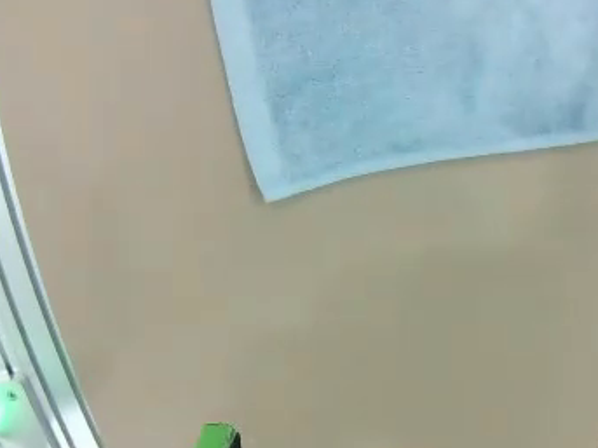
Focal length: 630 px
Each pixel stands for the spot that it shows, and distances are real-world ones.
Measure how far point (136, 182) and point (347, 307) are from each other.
0.151 m
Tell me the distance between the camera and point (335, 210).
0.375 m
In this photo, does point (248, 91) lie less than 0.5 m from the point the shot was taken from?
yes
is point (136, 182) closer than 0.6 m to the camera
yes
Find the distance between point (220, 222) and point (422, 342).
0.152 m
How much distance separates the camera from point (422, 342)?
0.401 m
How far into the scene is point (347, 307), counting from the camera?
0.392 m
